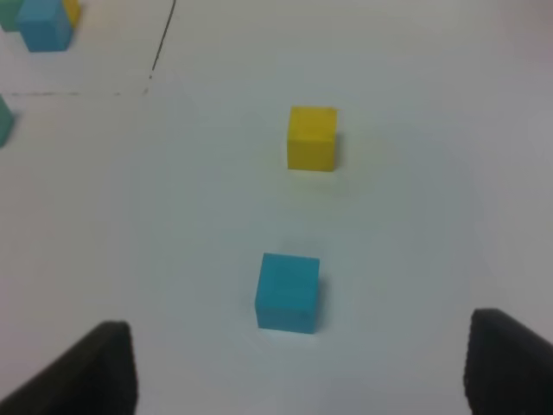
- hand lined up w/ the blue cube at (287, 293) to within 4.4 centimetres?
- No
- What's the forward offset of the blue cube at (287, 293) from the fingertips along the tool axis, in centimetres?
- Approximately 19.5 centimetres.
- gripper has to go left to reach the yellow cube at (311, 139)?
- No
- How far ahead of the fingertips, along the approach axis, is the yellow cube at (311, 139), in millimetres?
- 319 millimetres from the fingertips.
